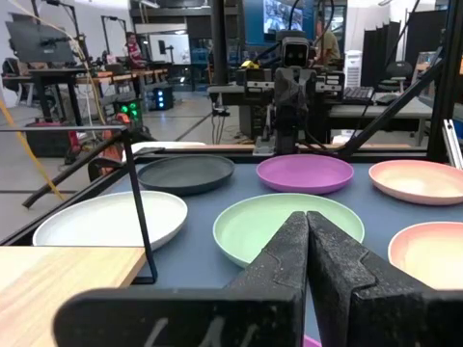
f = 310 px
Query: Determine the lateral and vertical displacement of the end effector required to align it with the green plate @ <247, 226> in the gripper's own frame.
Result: You'd move 5.6 centimeters to the left and 16.4 centimeters down.
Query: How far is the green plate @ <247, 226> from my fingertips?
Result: 34.5 centimeters, roughly.
